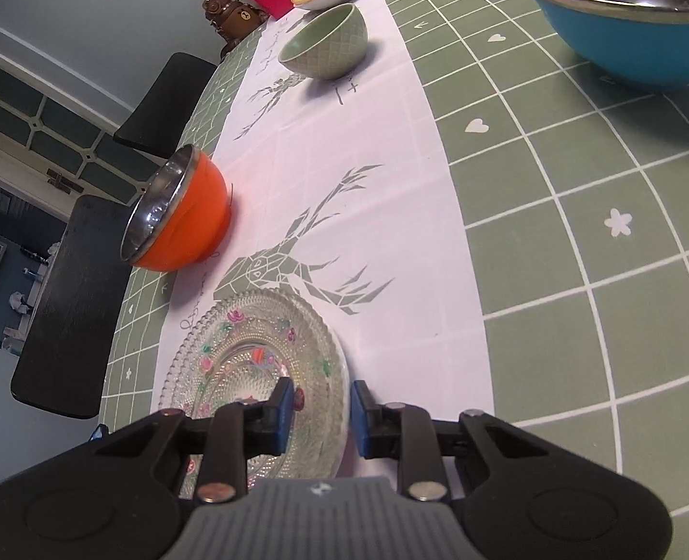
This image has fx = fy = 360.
Q: Report the depth value at the green checked tablecloth near column 568, row 218. [cm] Digits only.
A: 13.6
Q: From the camera's point of view, which is nearer: point column 320, row 328 or point column 41, row 406?
A: point column 320, row 328
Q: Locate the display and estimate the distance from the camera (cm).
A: Not found
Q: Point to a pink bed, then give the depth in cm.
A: No pink bed in this image
Q: Which is more close to camera, point column 379, row 124 or point column 231, row 46?
A: point column 379, row 124
